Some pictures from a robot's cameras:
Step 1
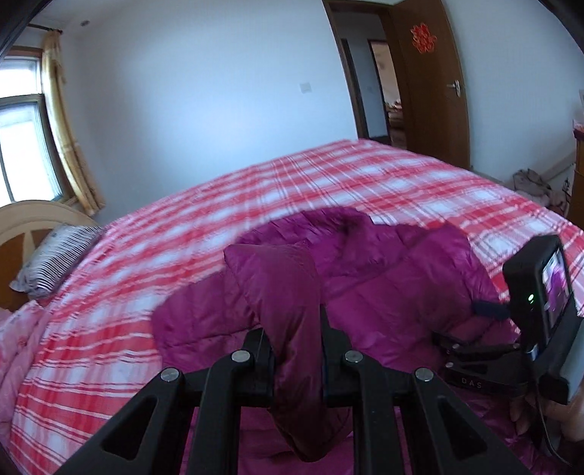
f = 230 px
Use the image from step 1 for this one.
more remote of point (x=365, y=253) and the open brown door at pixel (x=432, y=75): the open brown door at pixel (x=432, y=75)
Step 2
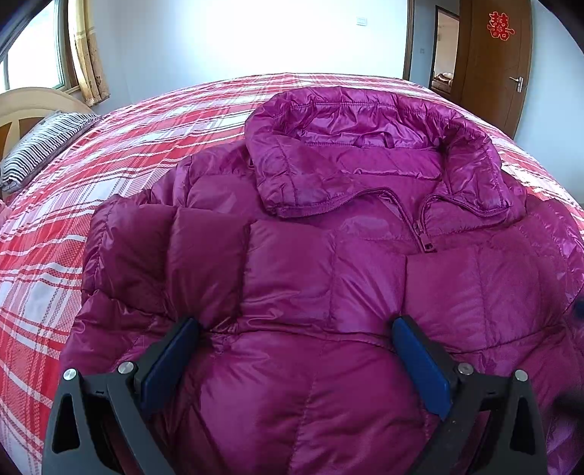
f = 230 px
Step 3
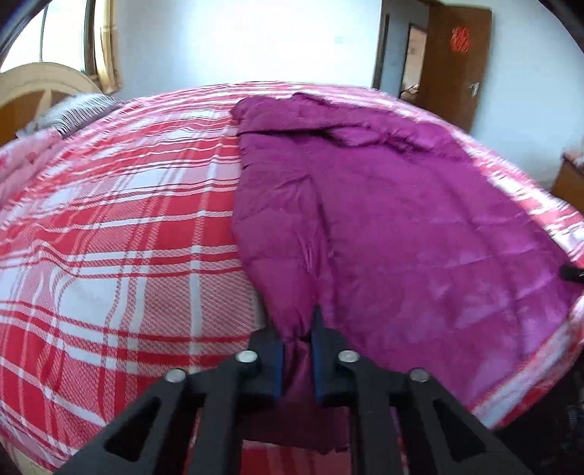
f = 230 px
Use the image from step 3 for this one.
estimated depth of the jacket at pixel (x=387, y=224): 0.184 m
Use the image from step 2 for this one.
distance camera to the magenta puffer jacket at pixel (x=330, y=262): 0.110 m
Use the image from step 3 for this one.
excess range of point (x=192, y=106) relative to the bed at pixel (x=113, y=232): 0.388 m
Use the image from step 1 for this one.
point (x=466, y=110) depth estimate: 1.419 m
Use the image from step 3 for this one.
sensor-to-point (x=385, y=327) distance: 0.118 m
